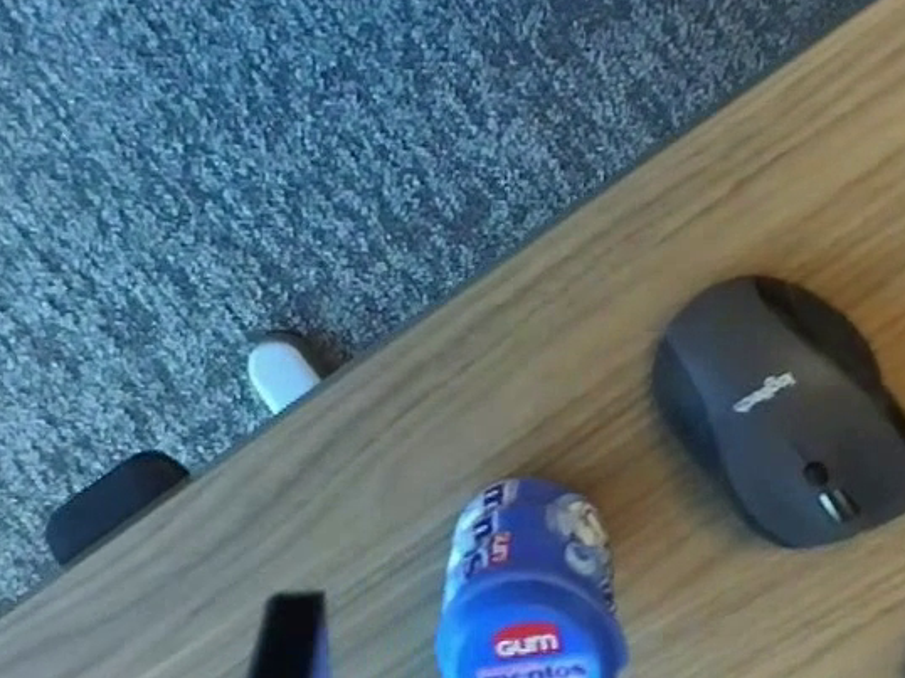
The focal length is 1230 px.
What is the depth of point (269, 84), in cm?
112.0
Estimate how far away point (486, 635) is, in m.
0.367
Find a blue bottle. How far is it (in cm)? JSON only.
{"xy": [525, 643], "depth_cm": 36.6}
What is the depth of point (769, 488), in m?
0.412
